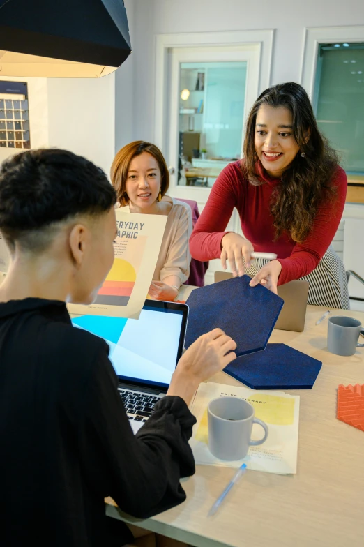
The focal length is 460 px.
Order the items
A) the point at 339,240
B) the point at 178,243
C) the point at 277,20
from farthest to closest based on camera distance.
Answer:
the point at 277,20, the point at 339,240, the point at 178,243

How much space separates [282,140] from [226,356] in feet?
2.95

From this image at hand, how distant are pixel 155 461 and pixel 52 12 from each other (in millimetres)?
730

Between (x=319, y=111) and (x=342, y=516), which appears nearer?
(x=342, y=516)

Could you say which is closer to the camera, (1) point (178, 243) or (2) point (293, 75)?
(1) point (178, 243)

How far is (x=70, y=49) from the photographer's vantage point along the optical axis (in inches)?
30.8

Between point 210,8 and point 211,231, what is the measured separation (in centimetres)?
306

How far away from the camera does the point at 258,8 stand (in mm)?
3773

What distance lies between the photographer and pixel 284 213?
1632 mm

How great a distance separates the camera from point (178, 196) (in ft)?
14.9

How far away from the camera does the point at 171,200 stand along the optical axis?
226 cm

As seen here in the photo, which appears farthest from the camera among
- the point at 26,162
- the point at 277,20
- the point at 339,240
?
the point at 277,20

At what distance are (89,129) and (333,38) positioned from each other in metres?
2.15

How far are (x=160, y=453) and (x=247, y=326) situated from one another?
563 mm

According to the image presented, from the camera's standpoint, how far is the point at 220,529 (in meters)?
0.71

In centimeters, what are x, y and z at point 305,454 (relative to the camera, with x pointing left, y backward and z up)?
(-24, -89, -35)

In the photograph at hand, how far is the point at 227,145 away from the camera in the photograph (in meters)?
4.30

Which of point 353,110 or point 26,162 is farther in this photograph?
point 353,110

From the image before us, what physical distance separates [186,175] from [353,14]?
1.91 meters

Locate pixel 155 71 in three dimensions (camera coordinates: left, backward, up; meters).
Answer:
(0.24, -4.25, 1.87)

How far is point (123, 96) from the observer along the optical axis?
4160mm

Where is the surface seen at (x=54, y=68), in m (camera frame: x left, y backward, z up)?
(0.28, -1.02, 0.46)

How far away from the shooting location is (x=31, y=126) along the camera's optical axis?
406cm
